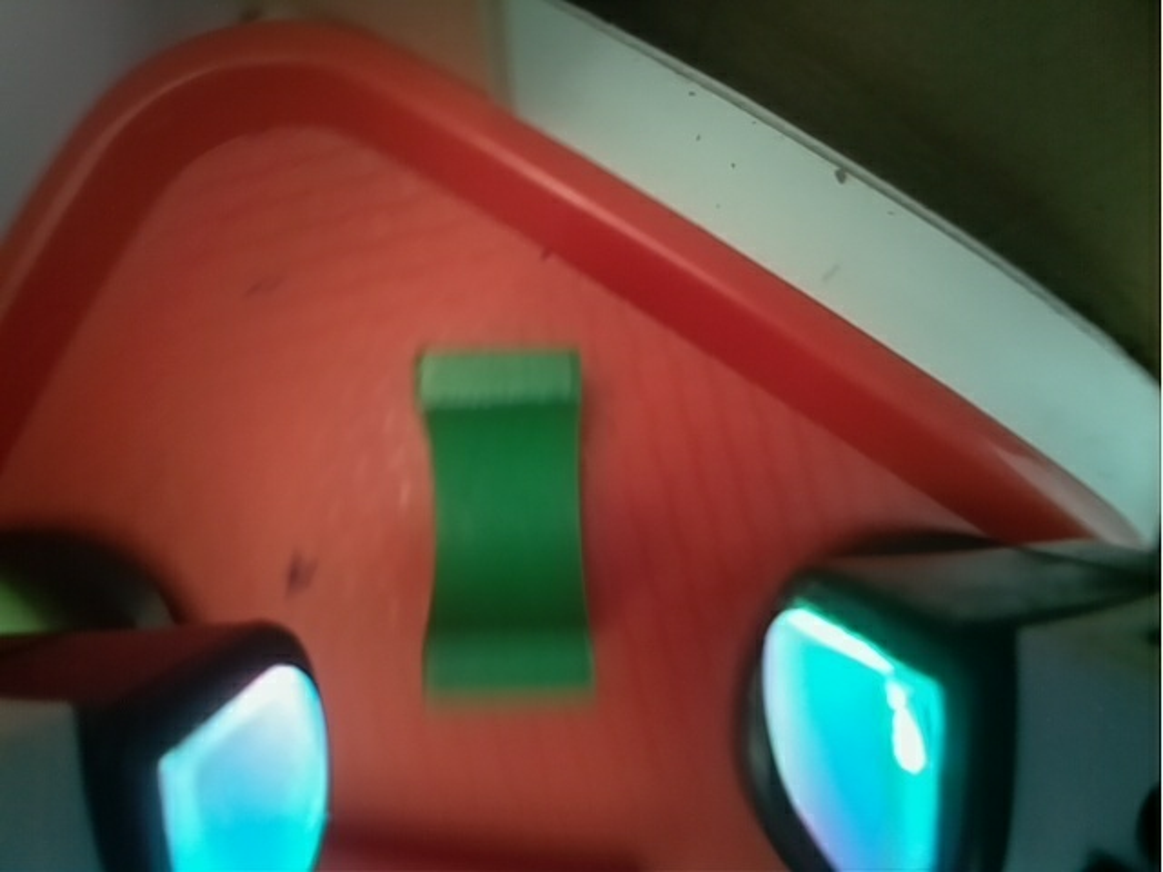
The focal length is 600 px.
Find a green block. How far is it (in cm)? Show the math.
Pixel: (507, 529)
Edges: (500, 348), (509, 699)
Span in the image = √((509 − 500)² + (699 − 348)²) = 351 px
True span ≈ 7.3 cm
Distance from the camera = focal length × true span / span in the image = 600 × 7.3 / 351 = 12.5 cm
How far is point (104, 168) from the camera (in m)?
0.136
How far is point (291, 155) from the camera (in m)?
0.142
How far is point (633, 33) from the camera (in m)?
0.145
